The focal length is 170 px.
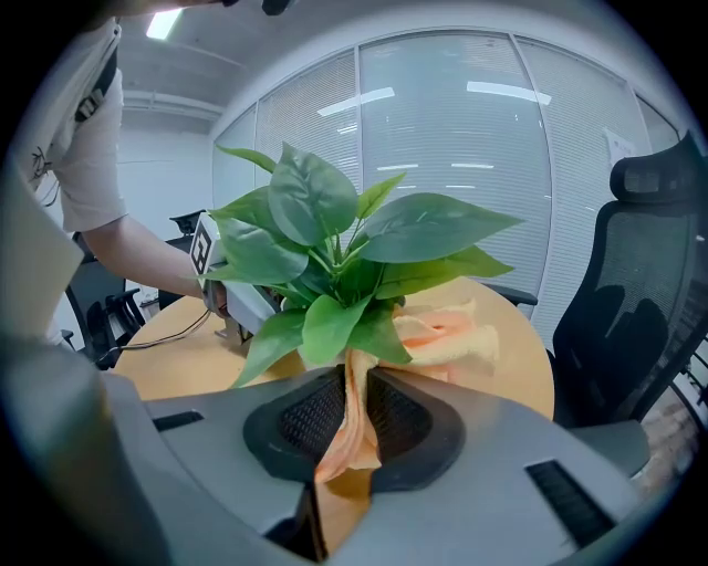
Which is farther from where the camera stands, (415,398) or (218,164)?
(218,164)

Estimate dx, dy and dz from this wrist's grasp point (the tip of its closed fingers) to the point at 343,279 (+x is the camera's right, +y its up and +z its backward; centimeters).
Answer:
(-0.1, 5.5, -0.7)

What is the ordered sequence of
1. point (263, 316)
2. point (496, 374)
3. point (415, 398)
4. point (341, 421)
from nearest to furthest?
point (415, 398) → point (341, 421) → point (263, 316) → point (496, 374)

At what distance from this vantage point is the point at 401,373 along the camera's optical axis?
0.09m

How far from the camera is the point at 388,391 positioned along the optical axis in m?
0.08

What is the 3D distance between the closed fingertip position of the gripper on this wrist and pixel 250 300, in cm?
9.2

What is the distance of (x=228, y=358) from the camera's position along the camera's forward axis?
218mm

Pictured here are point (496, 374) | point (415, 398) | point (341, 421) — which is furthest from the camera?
point (496, 374)

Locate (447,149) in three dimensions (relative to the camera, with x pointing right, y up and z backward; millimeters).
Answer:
(498, 719, -700)

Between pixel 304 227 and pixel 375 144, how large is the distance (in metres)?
1.10

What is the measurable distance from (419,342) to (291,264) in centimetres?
10.0

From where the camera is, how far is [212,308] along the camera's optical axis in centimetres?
15.1

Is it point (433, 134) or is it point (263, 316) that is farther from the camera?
point (433, 134)

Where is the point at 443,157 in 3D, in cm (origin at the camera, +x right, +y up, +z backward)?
(47.4, 67.8, -72.4)

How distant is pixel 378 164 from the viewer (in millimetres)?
876

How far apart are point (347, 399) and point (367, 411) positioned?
1.6cm

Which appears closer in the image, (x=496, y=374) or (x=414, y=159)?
(x=496, y=374)

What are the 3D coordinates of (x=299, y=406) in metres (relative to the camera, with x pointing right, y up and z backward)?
(-0.024, -0.054, -0.061)

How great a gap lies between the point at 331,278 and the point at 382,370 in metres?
0.07

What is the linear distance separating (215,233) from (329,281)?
0.14 meters

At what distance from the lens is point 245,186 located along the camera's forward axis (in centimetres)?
141.7

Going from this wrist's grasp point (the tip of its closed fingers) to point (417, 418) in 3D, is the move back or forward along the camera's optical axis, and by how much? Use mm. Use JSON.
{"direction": "back", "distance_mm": 50}

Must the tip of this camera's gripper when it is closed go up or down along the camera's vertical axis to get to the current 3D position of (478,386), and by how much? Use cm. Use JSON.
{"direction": "down", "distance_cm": 7.1}

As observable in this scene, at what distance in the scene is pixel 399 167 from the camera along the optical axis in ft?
2.74

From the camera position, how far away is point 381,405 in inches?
3.23

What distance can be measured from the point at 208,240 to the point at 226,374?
0.617ft

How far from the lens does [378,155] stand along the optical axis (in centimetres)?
85.8
